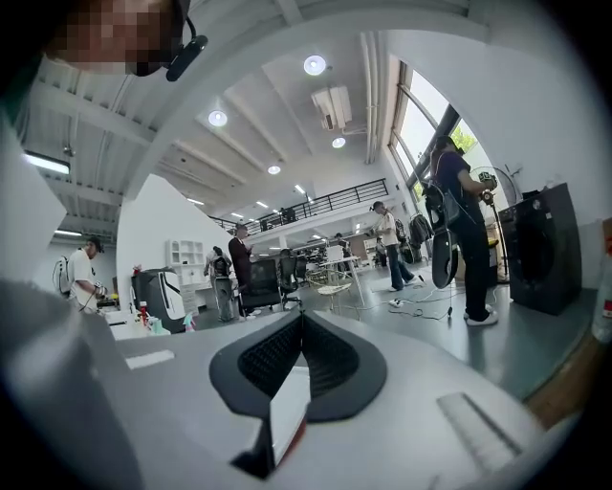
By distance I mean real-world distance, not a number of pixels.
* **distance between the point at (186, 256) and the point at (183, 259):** 15.2 cm
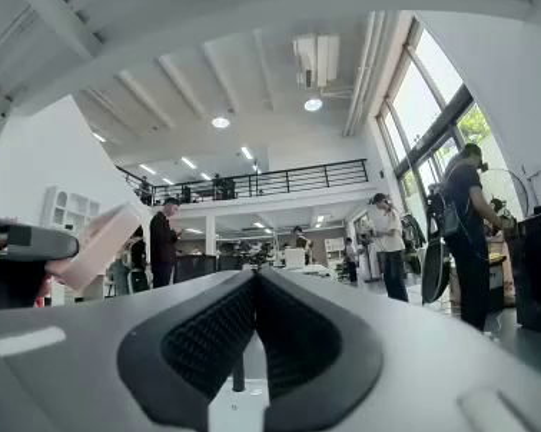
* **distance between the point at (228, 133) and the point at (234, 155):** 76.3 cm
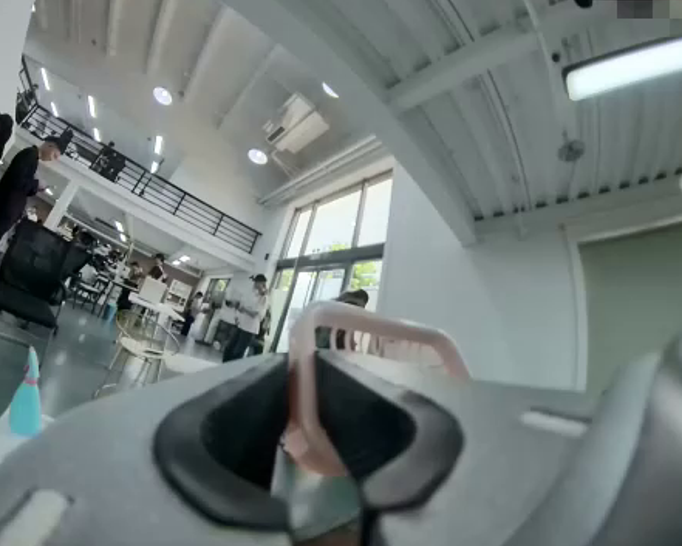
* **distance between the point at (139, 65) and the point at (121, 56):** 60.9 cm
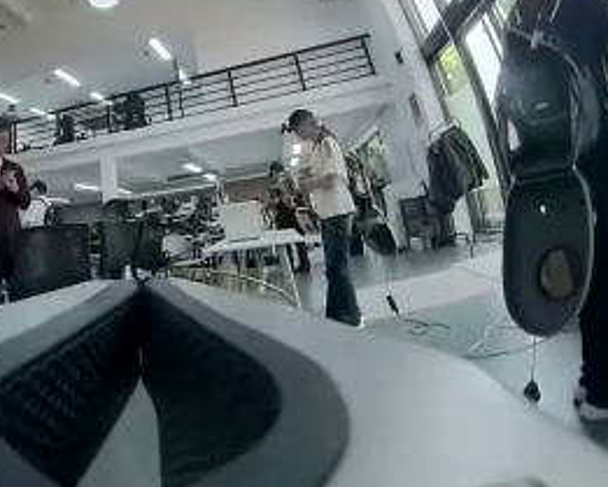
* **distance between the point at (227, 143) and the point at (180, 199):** 132.6 cm
